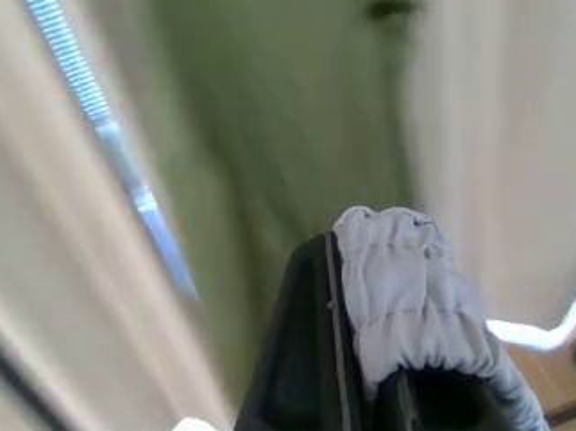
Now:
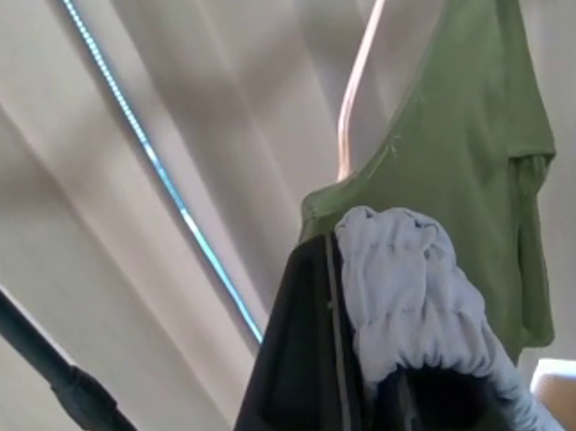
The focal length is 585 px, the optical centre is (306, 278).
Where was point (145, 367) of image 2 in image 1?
[25, 253]
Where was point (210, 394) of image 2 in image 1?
[108, 304]
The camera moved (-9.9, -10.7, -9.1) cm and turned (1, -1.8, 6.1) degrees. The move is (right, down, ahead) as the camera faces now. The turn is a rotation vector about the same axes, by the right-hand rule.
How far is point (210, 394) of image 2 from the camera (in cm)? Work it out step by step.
Same point in image 1: (108, 304)
Lens distortion: small
Without the rotation = (108, 304) rotated by (-1, 1.8, -6.1) degrees = (132, 334)
Disparity in x = 132 - 210 = -78 px
Pixels from centre = 132 - 306 = -174 px
Depth = (focal length × move right - pixels from centre × move ahead) / disparity = (585 × (-9.9) - (-174) × (-9.1)) / (-78) = (-5791.5 - 1583.4) / (-78) = -7374.9 / (-78) = 94.5 cm
